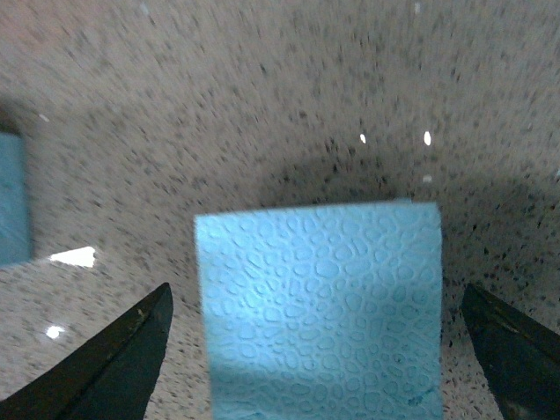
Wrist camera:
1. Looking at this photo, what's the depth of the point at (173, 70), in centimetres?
Approx. 14.9 centimetres
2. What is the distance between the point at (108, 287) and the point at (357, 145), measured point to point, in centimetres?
Approx. 12.7 centimetres
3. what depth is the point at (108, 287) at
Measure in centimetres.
Approx. 16.1 centimetres
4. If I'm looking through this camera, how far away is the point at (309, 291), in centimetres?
Approx. 8.2 centimetres
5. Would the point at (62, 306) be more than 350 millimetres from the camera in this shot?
No
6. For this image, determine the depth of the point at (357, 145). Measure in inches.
Approx. 5.4 inches
